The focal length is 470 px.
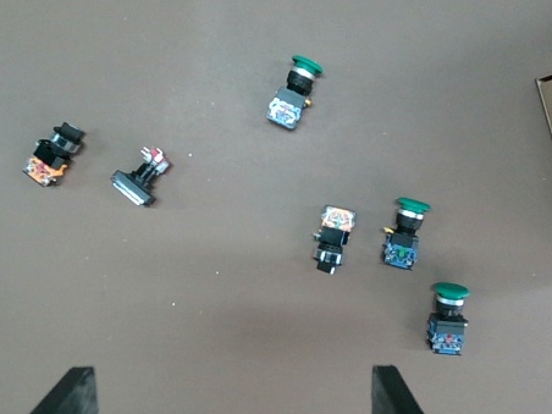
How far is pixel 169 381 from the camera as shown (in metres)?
0.58

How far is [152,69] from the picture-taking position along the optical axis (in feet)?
1.82

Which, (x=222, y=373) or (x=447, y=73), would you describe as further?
(x=222, y=373)

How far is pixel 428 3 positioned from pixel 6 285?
607mm

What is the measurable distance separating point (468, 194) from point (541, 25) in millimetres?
205

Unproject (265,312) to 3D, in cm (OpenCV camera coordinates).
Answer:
(-1.3, 12.7, 57.0)

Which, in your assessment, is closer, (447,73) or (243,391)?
(447,73)

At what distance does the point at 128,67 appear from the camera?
1.820 feet

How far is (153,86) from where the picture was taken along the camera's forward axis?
1.822 feet

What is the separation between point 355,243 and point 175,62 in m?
0.30

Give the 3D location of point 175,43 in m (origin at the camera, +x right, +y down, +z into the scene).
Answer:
(-0.118, -0.191, 0.551)

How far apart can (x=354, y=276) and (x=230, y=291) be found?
0.15 metres

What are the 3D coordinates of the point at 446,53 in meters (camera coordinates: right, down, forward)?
(0.193, -0.174, 0.540)

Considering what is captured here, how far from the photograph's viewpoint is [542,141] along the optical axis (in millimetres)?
543

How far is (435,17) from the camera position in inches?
21.16

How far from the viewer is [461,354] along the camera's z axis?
0.56 metres

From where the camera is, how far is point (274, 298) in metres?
0.57

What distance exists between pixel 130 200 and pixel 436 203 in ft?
1.19

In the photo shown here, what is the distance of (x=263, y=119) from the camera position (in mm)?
553

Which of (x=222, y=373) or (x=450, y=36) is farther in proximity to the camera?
(x=222, y=373)

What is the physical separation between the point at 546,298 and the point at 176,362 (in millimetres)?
448
